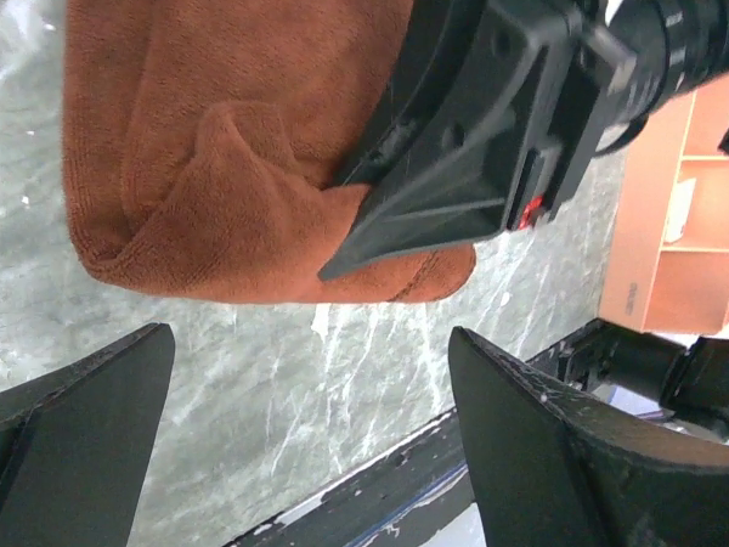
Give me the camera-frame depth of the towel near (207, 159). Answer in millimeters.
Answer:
approximately 175 mm
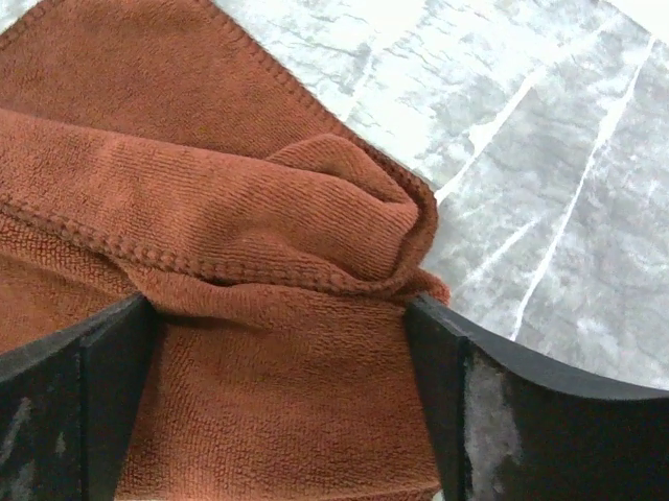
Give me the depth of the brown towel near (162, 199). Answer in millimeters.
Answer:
approximately 133 mm
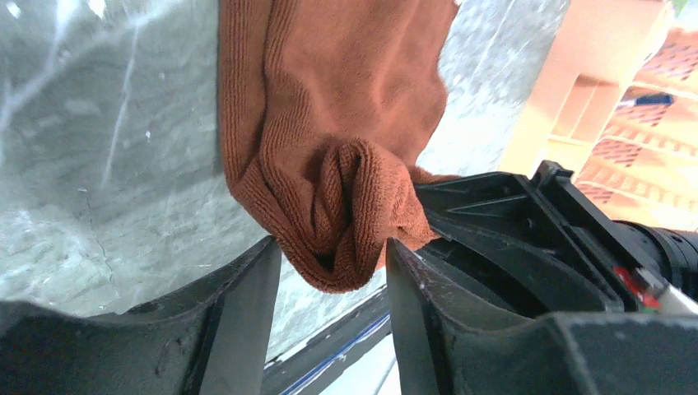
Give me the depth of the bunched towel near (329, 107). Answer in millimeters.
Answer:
approximately 175 mm
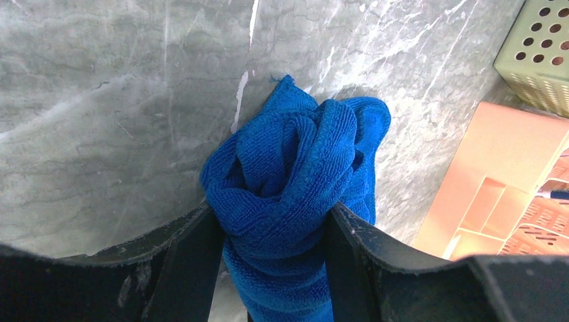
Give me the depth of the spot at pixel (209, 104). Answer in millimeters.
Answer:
approximately 126 mm
